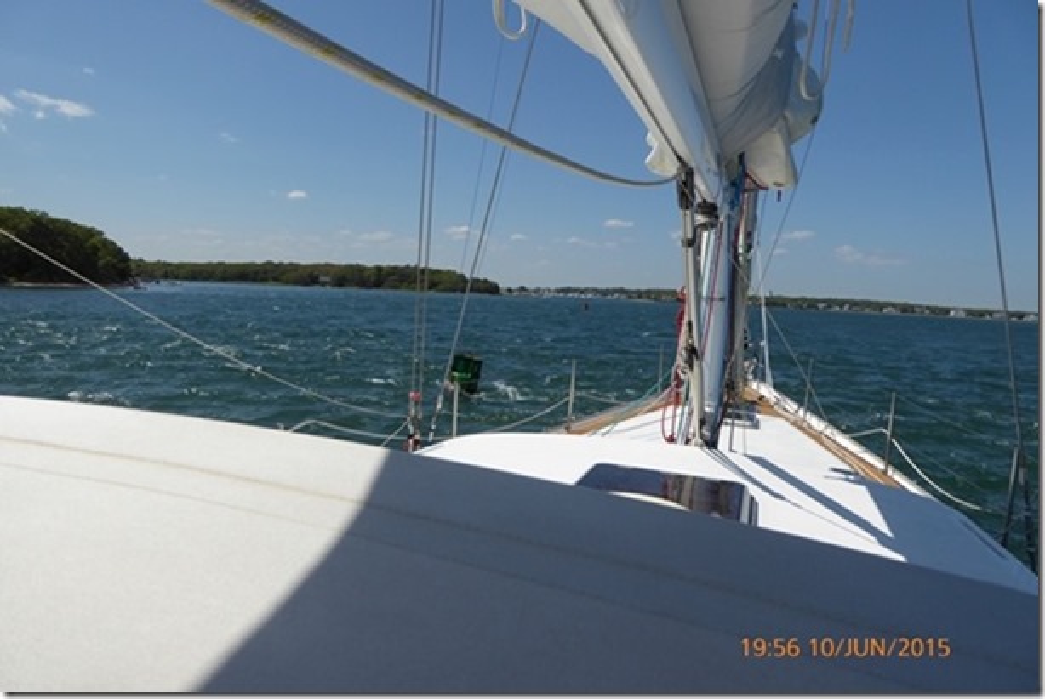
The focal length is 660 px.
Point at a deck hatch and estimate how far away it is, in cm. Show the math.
Pixel: (676, 490)
Endpoints: (586, 473), (756, 507)
Size in pixels = sqrt((756 - 586)^2 + (507 - 473)^2) = 173 px
Actual size: about 58.0 cm
Distance = focal length * actual size / size in pixels = 660 * 58.0 / 173 = 221.3 cm
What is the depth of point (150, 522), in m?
1.177
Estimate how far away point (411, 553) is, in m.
1.110
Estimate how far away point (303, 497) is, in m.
1.235
